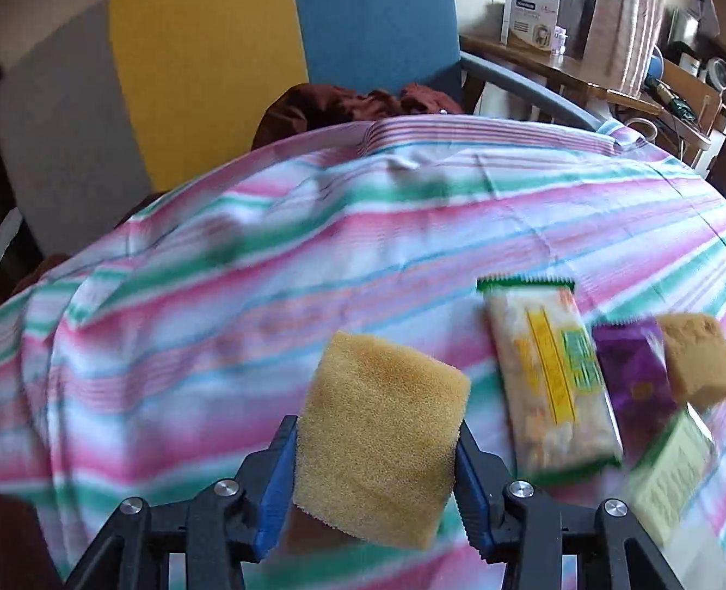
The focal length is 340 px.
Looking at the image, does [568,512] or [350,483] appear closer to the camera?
[568,512]

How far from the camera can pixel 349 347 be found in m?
0.118

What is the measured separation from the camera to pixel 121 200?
58.5 centimetres

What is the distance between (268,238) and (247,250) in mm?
14

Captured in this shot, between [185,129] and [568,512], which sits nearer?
[568,512]

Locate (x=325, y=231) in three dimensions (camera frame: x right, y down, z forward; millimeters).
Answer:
(-21, -37, 189)

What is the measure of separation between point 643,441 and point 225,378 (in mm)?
219

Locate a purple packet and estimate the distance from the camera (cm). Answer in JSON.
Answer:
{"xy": [633, 374], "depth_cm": 11.9}

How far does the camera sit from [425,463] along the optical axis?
0.304ft

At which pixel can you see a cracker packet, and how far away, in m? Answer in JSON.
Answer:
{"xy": [552, 385], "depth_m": 0.125}

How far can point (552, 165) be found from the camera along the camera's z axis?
0.272 metres

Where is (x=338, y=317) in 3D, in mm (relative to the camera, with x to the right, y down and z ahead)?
(-12, 11, 168)

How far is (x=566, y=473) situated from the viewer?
0.354ft

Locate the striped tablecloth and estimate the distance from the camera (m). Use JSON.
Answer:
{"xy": [211, 292], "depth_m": 0.179}

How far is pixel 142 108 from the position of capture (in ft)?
1.608

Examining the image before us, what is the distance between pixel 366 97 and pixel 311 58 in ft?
0.920

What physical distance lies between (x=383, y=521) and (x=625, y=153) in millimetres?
544

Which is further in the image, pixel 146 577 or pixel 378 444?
pixel 378 444

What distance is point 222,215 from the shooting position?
0.199m

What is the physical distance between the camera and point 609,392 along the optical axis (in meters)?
0.127

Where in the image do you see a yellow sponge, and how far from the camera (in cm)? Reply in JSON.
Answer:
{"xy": [380, 439], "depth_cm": 9.7}

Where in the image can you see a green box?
(671, 477)
